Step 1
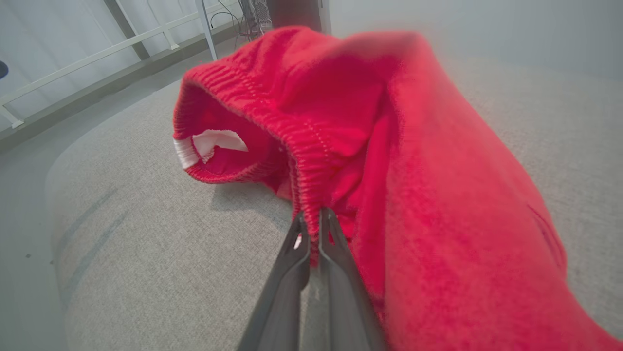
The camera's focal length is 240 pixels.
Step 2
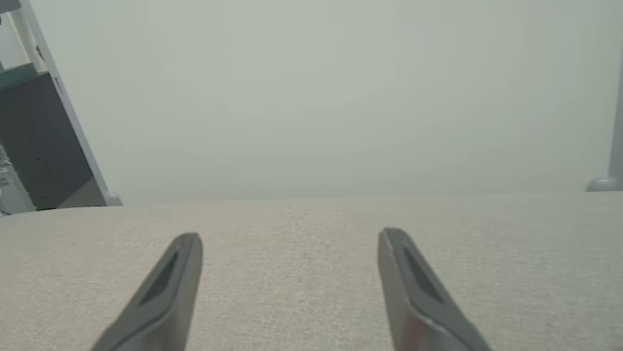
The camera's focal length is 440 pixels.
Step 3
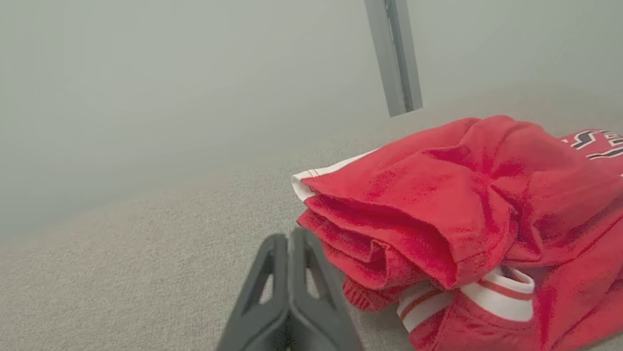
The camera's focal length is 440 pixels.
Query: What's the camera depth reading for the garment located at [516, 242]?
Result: 9.2 inches.
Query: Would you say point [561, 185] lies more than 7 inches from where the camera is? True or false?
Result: True.
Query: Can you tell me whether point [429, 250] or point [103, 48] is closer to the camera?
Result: Point [429, 250].
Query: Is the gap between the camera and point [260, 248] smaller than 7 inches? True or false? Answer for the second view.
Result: False.
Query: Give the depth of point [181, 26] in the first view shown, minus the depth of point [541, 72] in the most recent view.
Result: 28.9 inches.
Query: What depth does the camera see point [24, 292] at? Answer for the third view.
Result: 16.7 inches.
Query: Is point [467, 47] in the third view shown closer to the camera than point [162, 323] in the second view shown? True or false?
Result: False.
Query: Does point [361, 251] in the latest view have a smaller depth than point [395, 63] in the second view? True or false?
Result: True.
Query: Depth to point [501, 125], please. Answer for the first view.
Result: 6.7 inches.
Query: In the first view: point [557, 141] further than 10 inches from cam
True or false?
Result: False.
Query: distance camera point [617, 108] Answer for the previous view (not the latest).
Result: 24.7 inches.
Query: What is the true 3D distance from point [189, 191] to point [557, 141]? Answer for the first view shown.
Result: 10.2 inches.
